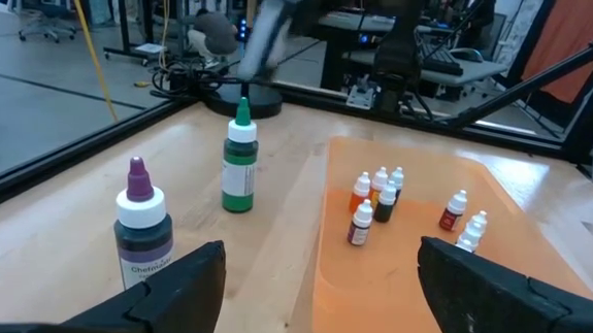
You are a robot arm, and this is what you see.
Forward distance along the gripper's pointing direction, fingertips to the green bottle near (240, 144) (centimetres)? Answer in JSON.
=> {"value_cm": 22}
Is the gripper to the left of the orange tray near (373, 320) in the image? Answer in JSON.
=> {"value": true}
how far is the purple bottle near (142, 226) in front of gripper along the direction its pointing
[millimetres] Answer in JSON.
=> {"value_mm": 86}
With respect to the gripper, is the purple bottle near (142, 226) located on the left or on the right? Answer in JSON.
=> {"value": "left"}
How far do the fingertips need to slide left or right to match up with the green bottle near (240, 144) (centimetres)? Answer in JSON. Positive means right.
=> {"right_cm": -6}
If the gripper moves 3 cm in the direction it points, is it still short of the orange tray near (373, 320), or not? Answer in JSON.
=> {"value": true}
